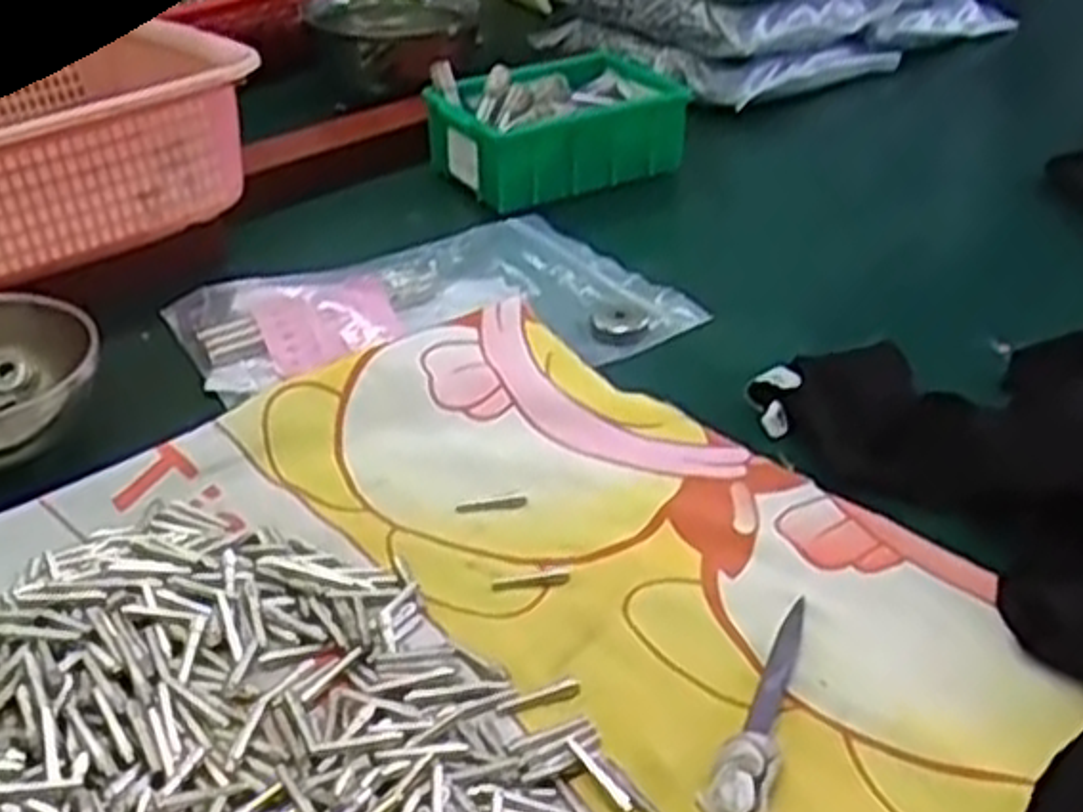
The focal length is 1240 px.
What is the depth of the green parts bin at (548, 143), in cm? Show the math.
Opposite edges: (430, 153), (691, 96)
Actual span: about 16.7 cm
Span in the image = sqrt((691 - 430)^2 + (153 - 96)^2) = 267 px
Depth = focal length * actual span / span in the image = 1240 * 16.7 / 267 = 77.6 cm
